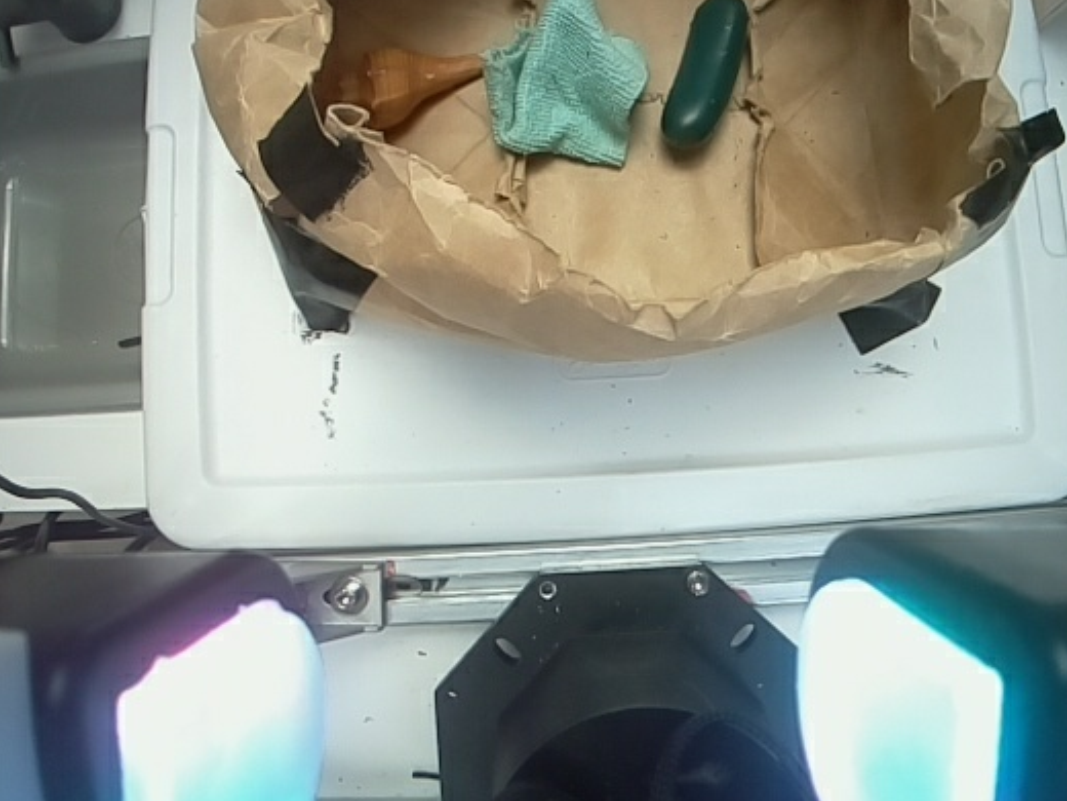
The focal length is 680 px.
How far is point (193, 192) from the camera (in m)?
0.294
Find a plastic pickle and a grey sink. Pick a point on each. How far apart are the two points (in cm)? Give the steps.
Plastic pickle: at (708, 68), depth ~ 27.7 cm
Grey sink: at (15, 243), depth ~ 35.1 cm
Gap in the image plane ~ 36.0 cm
Depth gap = 35.1 - 27.7 = 7.4 cm
Distance = sqrt(gap in the image plane**2 + depth gap**2) = sqrt(36.0**2 + 7.4**2) = 36.8 cm
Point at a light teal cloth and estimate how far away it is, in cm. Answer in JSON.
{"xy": [571, 64], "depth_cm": 27.5}
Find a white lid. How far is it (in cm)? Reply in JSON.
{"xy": [630, 428], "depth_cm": 28.7}
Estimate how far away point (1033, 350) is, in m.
0.284
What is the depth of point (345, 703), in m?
0.289
